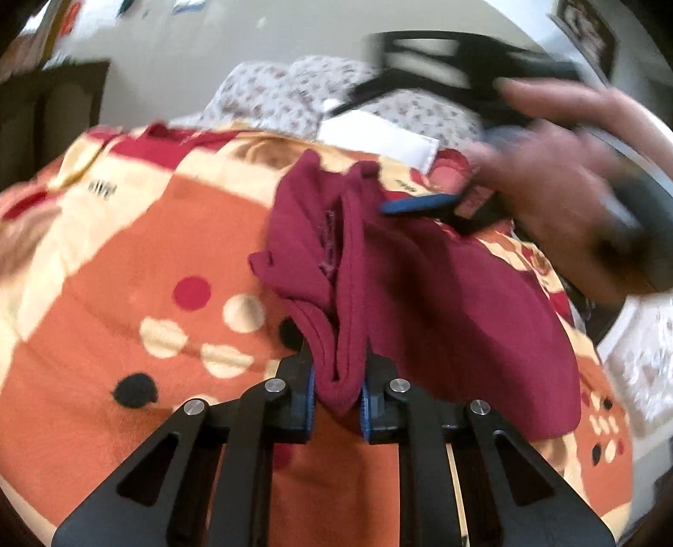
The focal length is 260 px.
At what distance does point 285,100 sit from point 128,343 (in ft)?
2.88

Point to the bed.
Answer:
[103,268]

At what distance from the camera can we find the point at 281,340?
0.17 metres

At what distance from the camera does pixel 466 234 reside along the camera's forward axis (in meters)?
0.18

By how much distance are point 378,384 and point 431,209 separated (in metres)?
0.14

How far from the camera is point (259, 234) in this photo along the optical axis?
0.733 ft

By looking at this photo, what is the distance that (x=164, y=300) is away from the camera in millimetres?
146

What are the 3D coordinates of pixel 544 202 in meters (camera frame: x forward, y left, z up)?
(0.083, -0.088, 0.030)

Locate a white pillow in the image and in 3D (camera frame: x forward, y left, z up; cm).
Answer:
[377,144], at (74.9, -12.8, 40.6)

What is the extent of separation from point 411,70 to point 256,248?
177 millimetres

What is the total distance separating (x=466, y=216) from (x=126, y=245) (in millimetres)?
259

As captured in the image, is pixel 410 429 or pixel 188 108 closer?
pixel 410 429

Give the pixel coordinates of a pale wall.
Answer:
(188, 45)

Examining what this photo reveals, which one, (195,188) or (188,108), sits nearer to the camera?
(195,188)

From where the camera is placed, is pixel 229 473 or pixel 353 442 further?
pixel 353 442

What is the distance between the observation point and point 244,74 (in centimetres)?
67.8

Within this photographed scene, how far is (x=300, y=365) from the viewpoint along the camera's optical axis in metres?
0.09

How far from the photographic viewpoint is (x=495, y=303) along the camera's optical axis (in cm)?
22.2

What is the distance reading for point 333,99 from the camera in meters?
0.75

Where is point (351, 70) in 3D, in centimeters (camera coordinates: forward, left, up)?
(72.8, -5.5, 71.7)

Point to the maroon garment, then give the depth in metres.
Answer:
(445, 302), 0.198 metres
